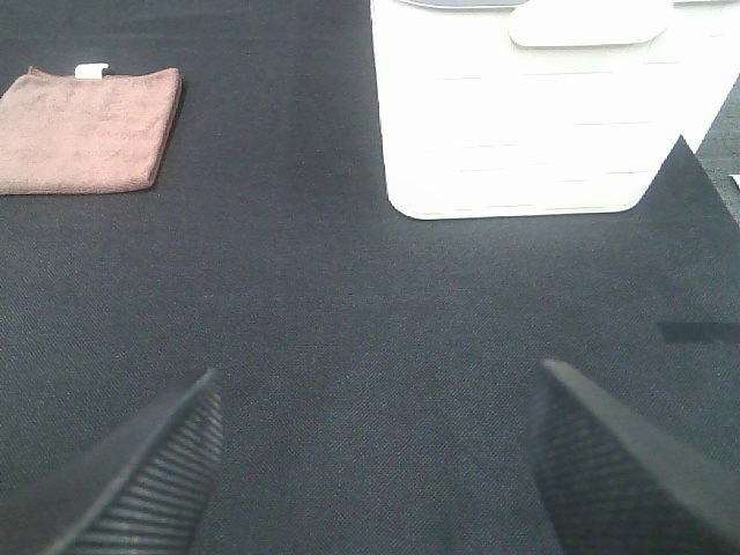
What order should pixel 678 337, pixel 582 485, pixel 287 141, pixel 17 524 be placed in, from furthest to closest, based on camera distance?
pixel 287 141
pixel 678 337
pixel 582 485
pixel 17 524

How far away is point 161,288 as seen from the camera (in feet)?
1.448

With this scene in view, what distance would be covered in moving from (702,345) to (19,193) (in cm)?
55.6

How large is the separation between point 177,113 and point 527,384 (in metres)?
0.419

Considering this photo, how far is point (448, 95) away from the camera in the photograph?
0.375m

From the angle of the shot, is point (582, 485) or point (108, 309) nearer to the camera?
point (582, 485)

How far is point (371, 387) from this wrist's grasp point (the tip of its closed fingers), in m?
0.274

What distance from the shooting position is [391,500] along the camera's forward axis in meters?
0.343

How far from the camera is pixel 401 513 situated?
1.110 feet

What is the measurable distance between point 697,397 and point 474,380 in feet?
0.474

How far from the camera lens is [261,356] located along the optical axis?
40.4 centimetres

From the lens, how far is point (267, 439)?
36.6 cm

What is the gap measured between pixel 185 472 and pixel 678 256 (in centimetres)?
45.5

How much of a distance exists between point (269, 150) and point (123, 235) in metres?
0.151

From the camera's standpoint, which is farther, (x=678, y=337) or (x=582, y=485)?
(x=678, y=337)

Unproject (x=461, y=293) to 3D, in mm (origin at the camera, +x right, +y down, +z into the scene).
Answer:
(70, 27, 438)

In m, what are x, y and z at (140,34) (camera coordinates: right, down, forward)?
(-0.262, -0.255, 0.667)

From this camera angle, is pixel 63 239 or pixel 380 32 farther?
pixel 63 239

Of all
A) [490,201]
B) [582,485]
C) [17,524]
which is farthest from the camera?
[490,201]

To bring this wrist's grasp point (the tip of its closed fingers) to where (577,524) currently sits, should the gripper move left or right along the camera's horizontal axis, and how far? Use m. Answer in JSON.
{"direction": "right", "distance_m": 0.035}

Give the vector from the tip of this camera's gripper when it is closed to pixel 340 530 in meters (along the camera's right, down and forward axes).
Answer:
(-0.017, 0.124, 0.212)

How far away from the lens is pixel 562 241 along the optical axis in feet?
1.544

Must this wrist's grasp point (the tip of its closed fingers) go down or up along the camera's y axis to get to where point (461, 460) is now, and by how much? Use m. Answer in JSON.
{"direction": "down", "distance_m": 0.094}

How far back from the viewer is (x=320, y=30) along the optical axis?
67.7cm

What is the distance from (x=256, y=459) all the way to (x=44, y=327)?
7.42 inches

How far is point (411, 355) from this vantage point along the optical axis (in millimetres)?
404

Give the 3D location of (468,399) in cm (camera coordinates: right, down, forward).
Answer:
(6.5, 9.4, 38.3)
